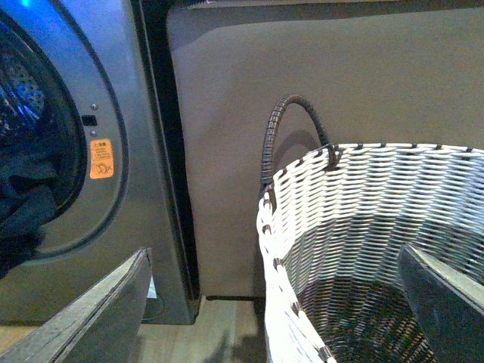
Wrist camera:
[request] How far is the washing machine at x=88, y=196 from the end of the gripper fingers? Tell me briefly.
[reply] Roughly 44.1 centimeters.
[request] Would you say the dark handle is left or right of the gripper? Tell me briefly.
[reply] I'm going with right.
[request] Where's the wicker basket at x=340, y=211 relative to the claw, left or right? Tell me briefly.
[reply] It's right for the wicker basket.
[request] For this image, determine the depth of the wicker basket. Tell me briefly.
[reply] The wicker basket sits about 46.0 centimeters away.
[request] Along the gripper's pointing direction, would the dark handle lie beyond a 10 centimeters advance?
[reply] Yes.
